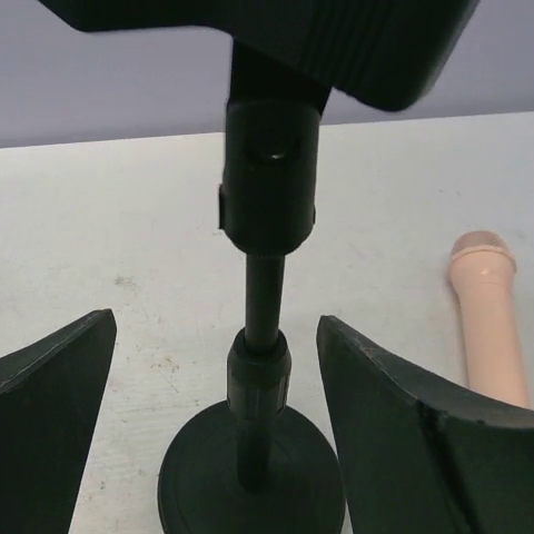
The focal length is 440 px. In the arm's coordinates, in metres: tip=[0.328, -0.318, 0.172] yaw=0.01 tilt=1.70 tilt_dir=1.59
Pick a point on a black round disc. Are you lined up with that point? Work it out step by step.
Black round disc: at (201, 495)
Spot straight below the gripper: (215, 487)
Offset right in the image ≈ -0.007 m
Offset up in the image ≈ -0.004 m
Image right, in the arm's axes = (cos(yaw), sin(yaw)) = (cos(0.01), sin(0.01)) = (1.000, 0.010)
Image up, in the arm's axes = (-sin(yaw), cos(yaw)) = (-0.010, 1.000)
Move = offset right × image right + offset up × image up = -0.007 × (1.000, 0.010) + (-0.004) × (-0.010, 1.000) = (-0.007, -0.004) m
Goal = tip + move = (0.328, -0.318) + (-0.007, -0.004) = (0.321, -0.322) m
Length of the move = √((-0.007)² + (-0.004)²) = 0.008 m
Lined up (within 0.02 m)? 0.008 < 0.02, so yes
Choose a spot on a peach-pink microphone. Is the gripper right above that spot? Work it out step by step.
Peach-pink microphone: at (483, 267)
Spot straight below the gripper: (215, 487)
Offset right in the image ≈ 0.201 m
Offset up in the image ≈ 0.153 m
Image right, in the arm's axes = (cos(yaw), sin(yaw)) = (cos(0.01), sin(0.01)) = (1.000, 0.010)
Image up, in the arm's axes = (-sin(yaw), cos(yaw)) = (-0.010, 1.000)
Move = offset right × image right + offset up × image up = 0.201 × (1.000, 0.010) + 0.153 × (-0.010, 1.000) = (0.199, 0.155) m
Goal = tip + move = (0.328, -0.318) + (0.199, 0.155) = (0.527, -0.163) m
Length of the move = √(0.199² + 0.155²) = 0.252 m
Lined up (within 0.02 m)? 0.252 ≥ 0.02, so no
